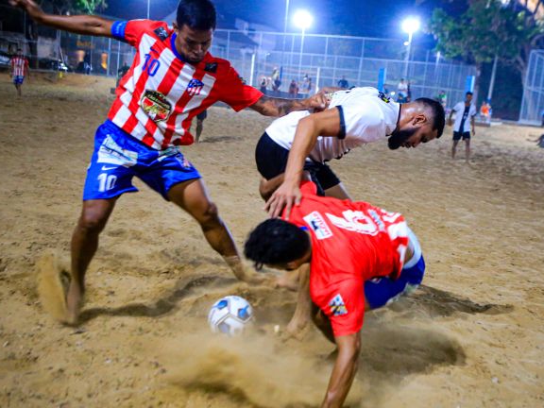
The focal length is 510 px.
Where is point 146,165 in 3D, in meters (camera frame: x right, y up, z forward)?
(-0.86, 0.26, 3.50)

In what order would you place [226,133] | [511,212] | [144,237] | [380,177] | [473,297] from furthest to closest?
[226,133]
[380,177]
[511,212]
[144,237]
[473,297]

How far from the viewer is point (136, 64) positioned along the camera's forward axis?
3473mm

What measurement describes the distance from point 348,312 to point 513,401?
1372 mm

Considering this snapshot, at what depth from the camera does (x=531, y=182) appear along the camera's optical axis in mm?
10668

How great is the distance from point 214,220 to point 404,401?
1.79m

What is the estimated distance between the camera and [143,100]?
3.43 m

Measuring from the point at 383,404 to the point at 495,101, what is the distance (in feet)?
137

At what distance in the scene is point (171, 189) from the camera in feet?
11.7

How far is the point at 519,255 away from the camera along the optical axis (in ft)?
18.4

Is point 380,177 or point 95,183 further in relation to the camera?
point 380,177

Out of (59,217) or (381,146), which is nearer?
(59,217)

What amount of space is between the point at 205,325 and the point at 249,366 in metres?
0.64

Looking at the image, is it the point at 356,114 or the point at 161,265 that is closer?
the point at 356,114

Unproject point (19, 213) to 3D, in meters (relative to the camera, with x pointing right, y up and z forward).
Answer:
(-2.71, -0.11, 5.48)

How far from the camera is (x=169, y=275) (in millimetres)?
4369

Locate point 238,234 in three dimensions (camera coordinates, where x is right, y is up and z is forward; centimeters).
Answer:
(-36, -33, 552)

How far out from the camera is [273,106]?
388 cm

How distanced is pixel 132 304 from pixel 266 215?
2.83m

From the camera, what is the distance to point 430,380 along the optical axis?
123 inches

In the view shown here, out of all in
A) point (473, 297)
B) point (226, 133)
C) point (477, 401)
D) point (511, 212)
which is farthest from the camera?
point (226, 133)

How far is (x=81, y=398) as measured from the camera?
271 centimetres

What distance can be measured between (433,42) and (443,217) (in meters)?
45.2
